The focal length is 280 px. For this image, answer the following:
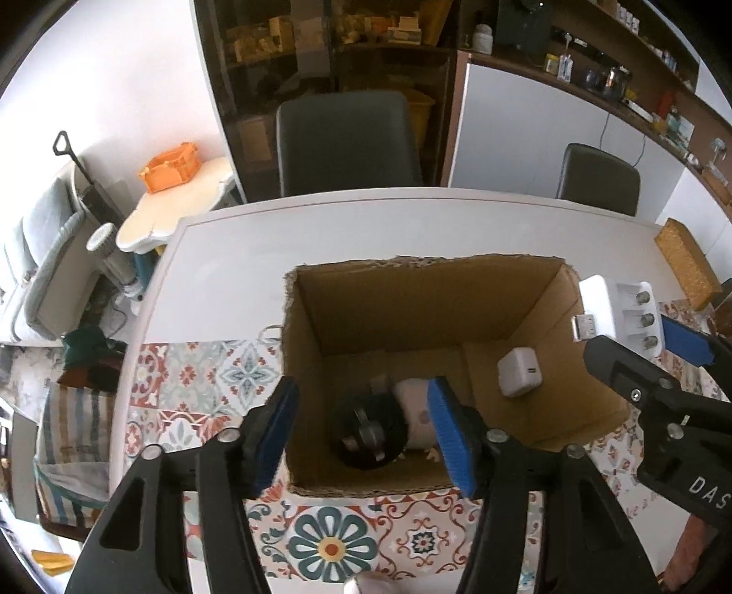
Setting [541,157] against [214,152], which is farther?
[214,152]

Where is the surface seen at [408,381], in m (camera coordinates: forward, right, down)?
(0.258, 0.043, 0.067)

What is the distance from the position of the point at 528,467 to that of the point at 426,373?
0.23 meters

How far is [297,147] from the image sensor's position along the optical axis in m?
0.66

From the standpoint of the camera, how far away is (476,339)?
0.29 m

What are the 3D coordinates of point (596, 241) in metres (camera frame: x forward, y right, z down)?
(0.428, 0.491, -0.145)

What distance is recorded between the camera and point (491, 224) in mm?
441

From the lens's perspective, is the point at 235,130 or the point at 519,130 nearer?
the point at 519,130

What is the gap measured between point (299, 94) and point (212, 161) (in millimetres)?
654

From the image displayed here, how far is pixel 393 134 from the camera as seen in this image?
66.4cm

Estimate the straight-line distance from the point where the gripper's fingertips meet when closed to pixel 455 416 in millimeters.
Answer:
55

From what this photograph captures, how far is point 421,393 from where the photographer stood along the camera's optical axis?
0.25 metres

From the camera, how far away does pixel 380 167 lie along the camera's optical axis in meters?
0.72

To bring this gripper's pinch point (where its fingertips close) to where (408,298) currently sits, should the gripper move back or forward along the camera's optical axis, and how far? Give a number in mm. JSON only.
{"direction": "forward", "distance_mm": 91}

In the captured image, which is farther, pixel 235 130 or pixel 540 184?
pixel 540 184

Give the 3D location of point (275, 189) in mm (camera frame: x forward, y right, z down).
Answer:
(1105, -382, -530)

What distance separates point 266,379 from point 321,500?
149 millimetres

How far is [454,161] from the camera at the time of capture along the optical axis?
0.87 metres

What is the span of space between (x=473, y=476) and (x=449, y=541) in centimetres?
24.0

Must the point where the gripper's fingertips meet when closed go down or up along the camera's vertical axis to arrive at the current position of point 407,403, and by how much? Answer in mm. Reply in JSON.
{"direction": "down", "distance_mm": 50}

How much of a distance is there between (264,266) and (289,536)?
36.0 centimetres

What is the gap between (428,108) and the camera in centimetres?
85.1

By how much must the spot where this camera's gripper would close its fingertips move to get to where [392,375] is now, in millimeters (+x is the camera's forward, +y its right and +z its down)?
(157, 31, 33)

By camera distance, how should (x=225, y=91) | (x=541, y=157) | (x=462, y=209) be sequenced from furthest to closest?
(x=541, y=157)
(x=225, y=91)
(x=462, y=209)

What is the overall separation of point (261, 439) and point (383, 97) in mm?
815

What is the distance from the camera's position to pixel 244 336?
336 millimetres

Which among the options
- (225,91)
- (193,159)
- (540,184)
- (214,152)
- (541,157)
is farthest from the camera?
(214,152)
